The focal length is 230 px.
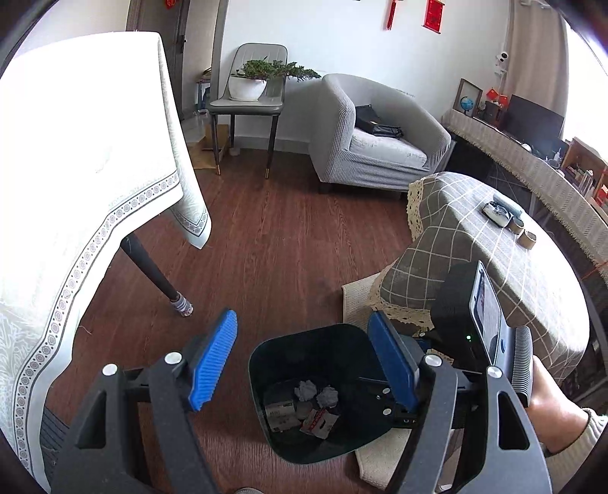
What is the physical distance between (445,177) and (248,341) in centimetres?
65.1

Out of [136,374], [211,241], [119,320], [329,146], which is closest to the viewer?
[136,374]

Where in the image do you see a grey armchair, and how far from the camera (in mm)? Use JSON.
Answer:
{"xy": [372, 137], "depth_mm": 1070}

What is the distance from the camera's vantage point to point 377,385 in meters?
0.188

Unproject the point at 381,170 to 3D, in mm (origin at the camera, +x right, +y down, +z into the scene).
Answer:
(410, -419, 1112)

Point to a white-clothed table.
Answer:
(76, 171)

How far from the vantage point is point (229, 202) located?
1.101 m

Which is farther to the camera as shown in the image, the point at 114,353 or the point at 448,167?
the point at 448,167

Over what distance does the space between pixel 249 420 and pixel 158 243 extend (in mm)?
750

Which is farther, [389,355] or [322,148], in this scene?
[322,148]

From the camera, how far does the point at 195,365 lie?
7.3 cm

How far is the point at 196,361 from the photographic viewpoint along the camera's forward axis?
0.075 metres

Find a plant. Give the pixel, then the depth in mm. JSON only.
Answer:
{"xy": [251, 87], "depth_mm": 1032}

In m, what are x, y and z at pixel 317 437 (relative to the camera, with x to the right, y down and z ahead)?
(0.037, 0.457, 0.442)

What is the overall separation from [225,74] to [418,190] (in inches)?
61.01

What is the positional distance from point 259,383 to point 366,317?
384 millimetres

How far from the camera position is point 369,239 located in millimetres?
1045

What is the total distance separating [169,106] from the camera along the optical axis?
10.57 inches

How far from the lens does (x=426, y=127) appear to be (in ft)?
3.503

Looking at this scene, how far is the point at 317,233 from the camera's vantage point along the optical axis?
3.335 ft
